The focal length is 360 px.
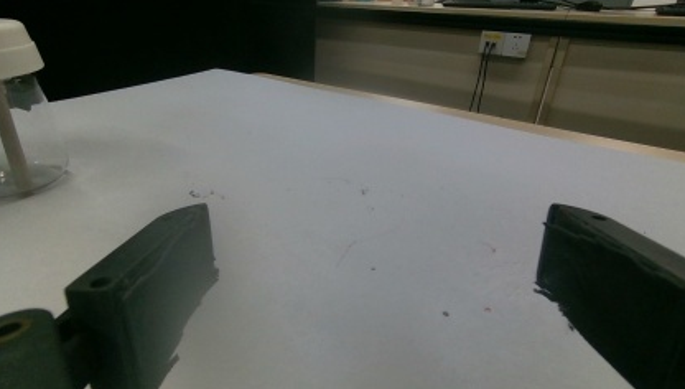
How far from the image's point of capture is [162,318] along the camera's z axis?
67 mm

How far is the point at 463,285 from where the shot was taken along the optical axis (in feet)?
0.639

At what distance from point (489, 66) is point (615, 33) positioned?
393mm

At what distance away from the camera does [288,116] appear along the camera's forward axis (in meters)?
0.442

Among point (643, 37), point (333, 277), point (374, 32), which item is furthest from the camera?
point (374, 32)

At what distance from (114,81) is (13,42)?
653 millimetres

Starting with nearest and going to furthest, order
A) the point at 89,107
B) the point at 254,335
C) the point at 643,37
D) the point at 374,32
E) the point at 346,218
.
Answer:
the point at 254,335, the point at 346,218, the point at 89,107, the point at 643,37, the point at 374,32

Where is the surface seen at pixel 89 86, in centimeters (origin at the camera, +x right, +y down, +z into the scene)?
(-54.2, -23.2, 76.4)

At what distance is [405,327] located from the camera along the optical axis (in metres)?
0.170

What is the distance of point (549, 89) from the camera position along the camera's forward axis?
52.19 inches

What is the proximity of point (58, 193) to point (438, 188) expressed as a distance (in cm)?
29.8

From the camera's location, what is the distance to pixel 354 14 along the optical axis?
1.541 metres

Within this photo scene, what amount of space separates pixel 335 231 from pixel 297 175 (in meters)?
0.086

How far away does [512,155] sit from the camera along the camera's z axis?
34.9 centimetres

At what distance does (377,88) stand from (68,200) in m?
1.508

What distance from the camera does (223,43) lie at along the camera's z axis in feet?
3.448

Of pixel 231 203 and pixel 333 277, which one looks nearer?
pixel 333 277

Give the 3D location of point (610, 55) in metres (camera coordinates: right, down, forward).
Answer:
(0.911, -0.474, 1.205)

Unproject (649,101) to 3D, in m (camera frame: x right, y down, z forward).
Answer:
(1.043, -0.316, 1.203)

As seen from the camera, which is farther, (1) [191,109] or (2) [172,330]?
(1) [191,109]

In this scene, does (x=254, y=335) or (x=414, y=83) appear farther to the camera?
(x=414, y=83)

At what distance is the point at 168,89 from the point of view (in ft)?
1.779

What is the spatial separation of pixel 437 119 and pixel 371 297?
30.5 cm
